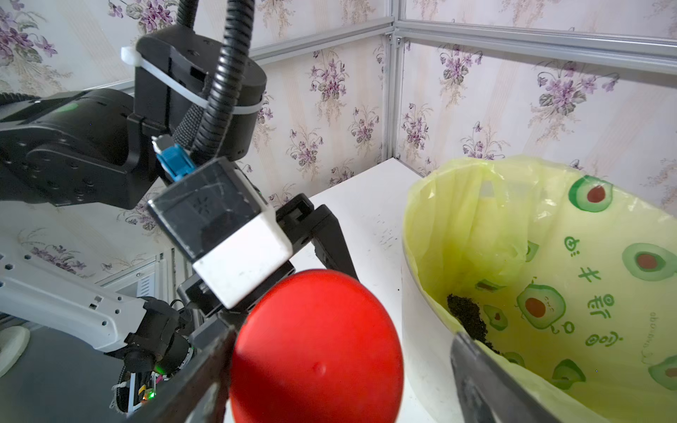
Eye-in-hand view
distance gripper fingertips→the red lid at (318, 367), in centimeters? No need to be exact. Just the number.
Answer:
2
